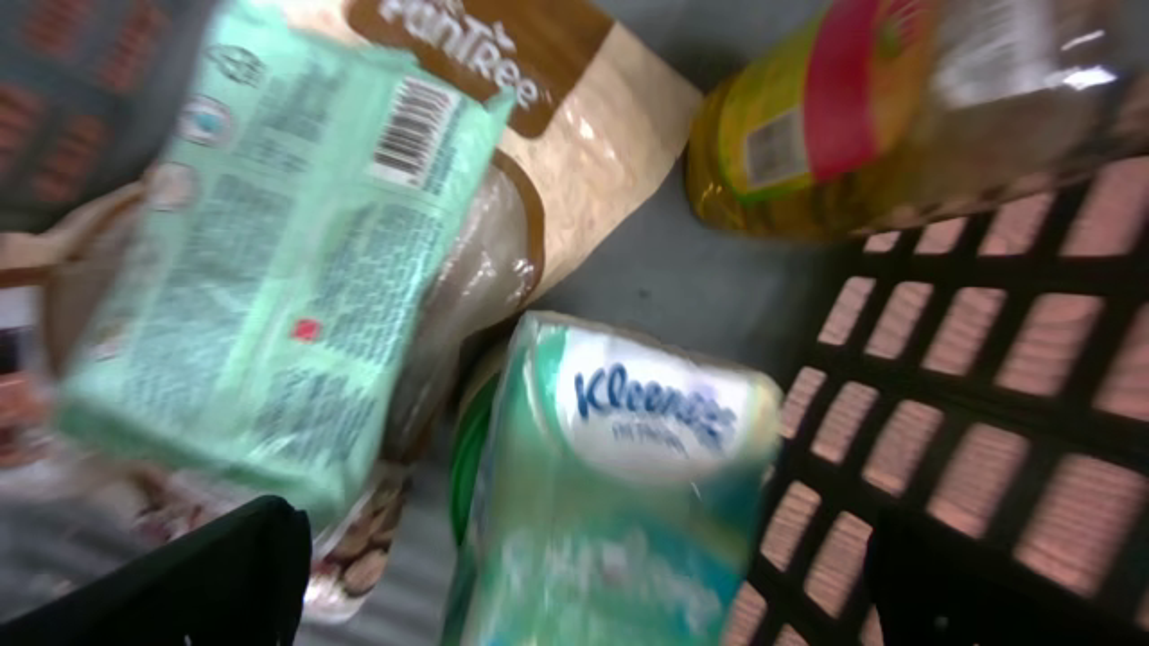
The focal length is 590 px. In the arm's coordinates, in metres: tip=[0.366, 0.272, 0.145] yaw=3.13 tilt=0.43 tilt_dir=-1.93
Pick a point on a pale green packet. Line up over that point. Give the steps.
Pale green packet: pixel (237, 365)
Spot straight below the gripper: (564, 513)
Gap right in the image ≈ -0.074 m
Gap up in the image ≈ 0.020 m
Image right, in the arm's axes = (cos(yaw), sin(yaw)) = (cos(3.13), sin(3.13)) = (-1.000, 0.012)
Image up, in the arm's axes = (-sin(yaw), cos(yaw)) = (-0.012, -1.000)
Move = gap right × image right + gap up × image up = -0.074 × (-1.000, 0.012) + 0.020 × (-0.012, -1.000) = (0.074, -0.021) m
Goal = tip + move = (0.366, 0.272) + (0.074, -0.021) = (0.440, 0.251) m
Distance to move = √(0.074² + (-0.021)²) = 0.077 m
Lined up to begin with (within 0.02 m)? 0.077 ≥ 0.02, so no
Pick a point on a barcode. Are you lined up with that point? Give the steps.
Barcode: pixel (404, 149)
Spot straight below the gripper: (564, 513)
Gap right in the image ≈ -0.035 m
Gap up in the image ≈ 0.076 m
Image right, in the arm's axes = (cos(yaw), sin(yaw)) = (cos(3.13), sin(3.13)) = (-1.000, 0.012)
Image up, in the arm's axes = (-sin(yaw), cos(yaw)) = (-0.012, -1.000)
Move = gap right × image right + gap up × image up = -0.035 × (-1.000, 0.012) + 0.076 × (-0.012, -1.000) = (0.034, -0.076) m
Goal = tip + move = (0.366, 0.272) + (0.034, -0.076) = (0.400, 0.196) m
Distance to move = √(0.034² + (-0.076)²) = 0.083 m
Lined up (within 0.02 m)? 0.083 ≥ 0.02, so no
